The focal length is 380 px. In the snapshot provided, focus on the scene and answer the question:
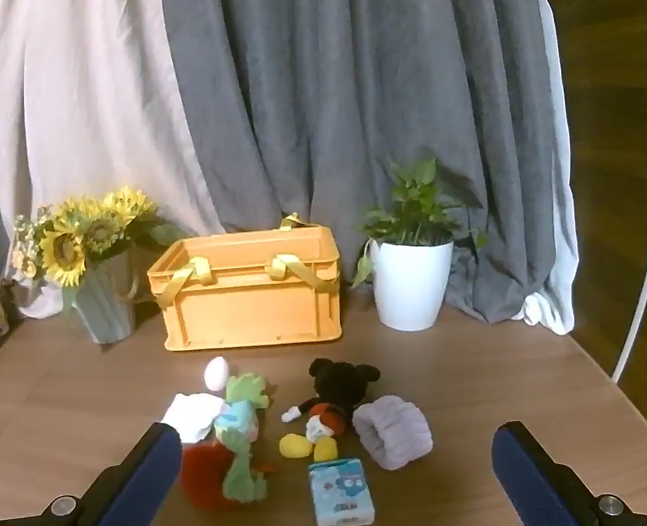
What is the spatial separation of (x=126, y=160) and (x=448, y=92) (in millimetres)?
597

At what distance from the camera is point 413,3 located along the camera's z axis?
1.677 ft

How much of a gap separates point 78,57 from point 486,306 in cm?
91.7

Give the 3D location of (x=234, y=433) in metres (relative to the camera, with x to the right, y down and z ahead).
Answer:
(-0.089, 0.163, 0.334)

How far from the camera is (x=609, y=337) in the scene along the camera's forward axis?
17.85 inches

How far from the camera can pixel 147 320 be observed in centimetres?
68.4

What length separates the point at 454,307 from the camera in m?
0.683

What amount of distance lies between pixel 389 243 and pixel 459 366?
21.0cm

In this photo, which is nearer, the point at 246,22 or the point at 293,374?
the point at 293,374

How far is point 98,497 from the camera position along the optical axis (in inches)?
2.37

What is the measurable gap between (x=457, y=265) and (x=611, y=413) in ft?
1.329

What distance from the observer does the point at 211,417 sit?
16.50 inches

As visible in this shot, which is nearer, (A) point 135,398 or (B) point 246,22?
(A) point 135,398

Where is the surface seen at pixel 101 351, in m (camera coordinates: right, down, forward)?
(-0.401, 0.146, 0.580)

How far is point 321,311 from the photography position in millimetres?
571

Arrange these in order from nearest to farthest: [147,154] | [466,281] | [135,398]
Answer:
[135,398]
[147,154]
[466,281]

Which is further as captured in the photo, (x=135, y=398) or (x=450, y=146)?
(x=450, y=146)

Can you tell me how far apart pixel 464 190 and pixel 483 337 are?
10.02 inches

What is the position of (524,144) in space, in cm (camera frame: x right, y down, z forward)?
(31.3, -19.8, 51.9)

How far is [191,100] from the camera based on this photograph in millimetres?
656

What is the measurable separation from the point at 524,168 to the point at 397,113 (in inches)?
9.44

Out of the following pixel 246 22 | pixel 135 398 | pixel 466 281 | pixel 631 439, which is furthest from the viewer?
pixel 466 281

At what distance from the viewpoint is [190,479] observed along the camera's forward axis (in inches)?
11.62
